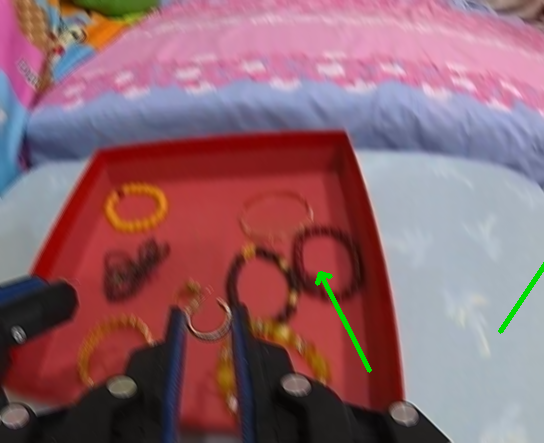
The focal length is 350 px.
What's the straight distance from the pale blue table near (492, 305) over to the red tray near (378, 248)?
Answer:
114 millimeters
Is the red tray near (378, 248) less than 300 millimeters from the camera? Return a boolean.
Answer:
true
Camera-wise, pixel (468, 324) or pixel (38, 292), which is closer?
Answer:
pixel (38, 292)
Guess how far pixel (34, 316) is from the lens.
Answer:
106 millimeters
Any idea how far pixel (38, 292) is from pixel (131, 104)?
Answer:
350 millimeters
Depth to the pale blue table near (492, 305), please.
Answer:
225 millimeters
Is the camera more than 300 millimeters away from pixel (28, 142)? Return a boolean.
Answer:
true
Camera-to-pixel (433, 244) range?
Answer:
268 millimeters
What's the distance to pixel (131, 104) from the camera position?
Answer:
404 millimeters
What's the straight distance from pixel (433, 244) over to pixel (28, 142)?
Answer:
539 millimeters
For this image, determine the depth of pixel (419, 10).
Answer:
681 millimeters
